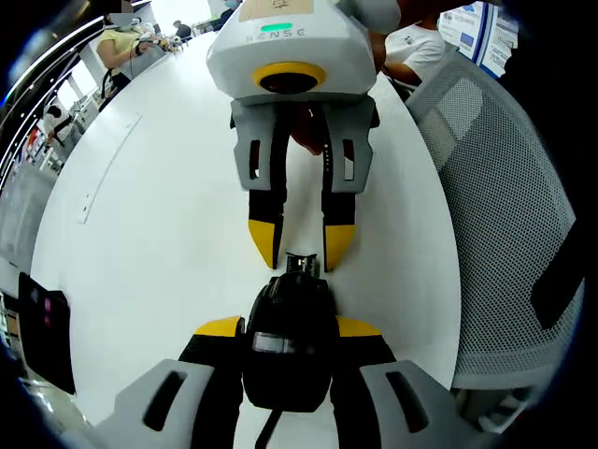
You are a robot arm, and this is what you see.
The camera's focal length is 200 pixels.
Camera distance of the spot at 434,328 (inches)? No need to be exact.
6 inches.
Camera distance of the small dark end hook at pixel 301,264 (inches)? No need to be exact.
7 inches.
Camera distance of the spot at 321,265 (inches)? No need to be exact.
7 inches.
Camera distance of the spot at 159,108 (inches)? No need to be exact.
13 inches.
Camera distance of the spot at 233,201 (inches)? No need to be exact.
8 inches.
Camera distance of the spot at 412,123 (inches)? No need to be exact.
10 inches.
